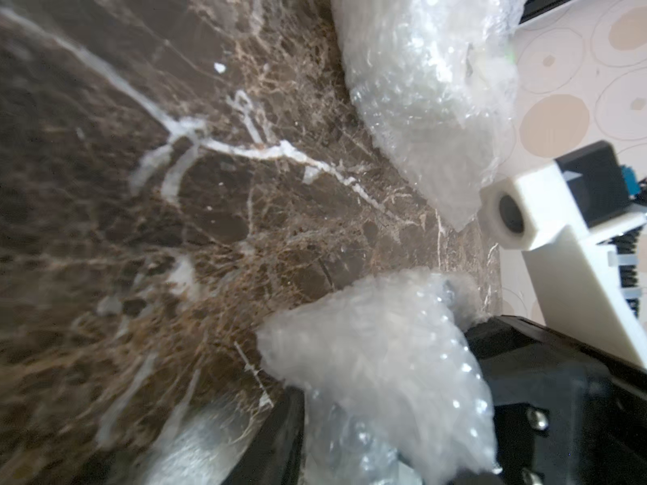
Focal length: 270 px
Question: What forward distance along the tool axis separates the fingertips from the bubble wrap sheet at (431, 73)?
(A) 3.0 in
(B) 1.6 in
(C) 0.9 in
Answer: (A)

Question: What would it take, sideways and vertically, for the arm to point at the bubble wrap sheet at (431, 73)?
(A) 1.3 in left / 3.8 in down
(B) 1.3 in right / 3.8 in up
(C) 1.3 in right / 3.8 in down
(D) 1.3 in left / 3.8 in up
Answer: (B)

